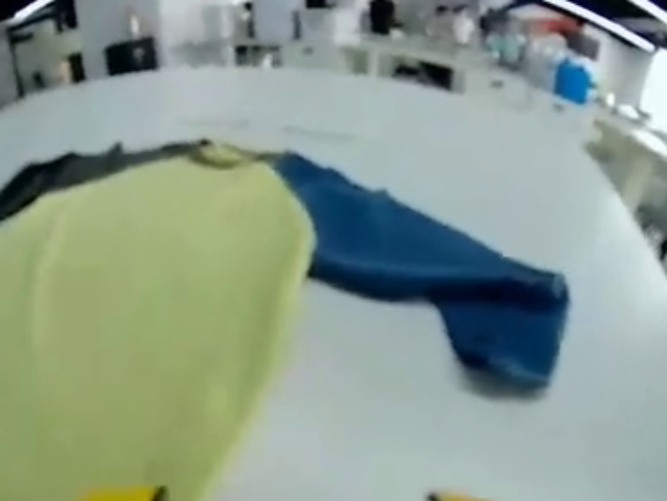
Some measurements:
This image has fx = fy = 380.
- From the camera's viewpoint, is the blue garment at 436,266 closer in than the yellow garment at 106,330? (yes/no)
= no
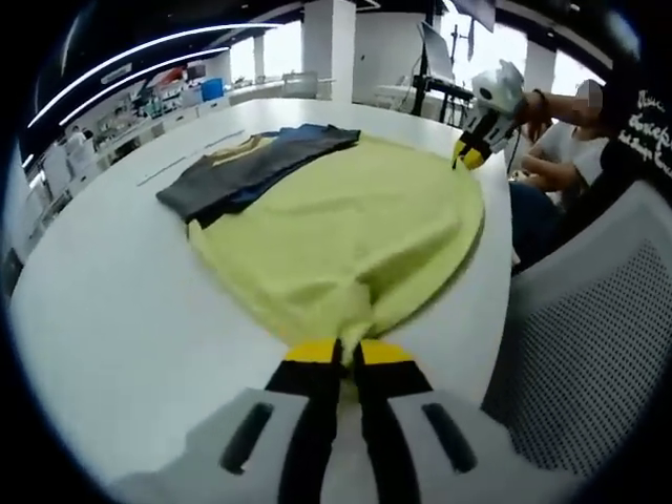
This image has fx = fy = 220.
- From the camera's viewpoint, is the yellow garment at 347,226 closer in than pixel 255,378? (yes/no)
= no
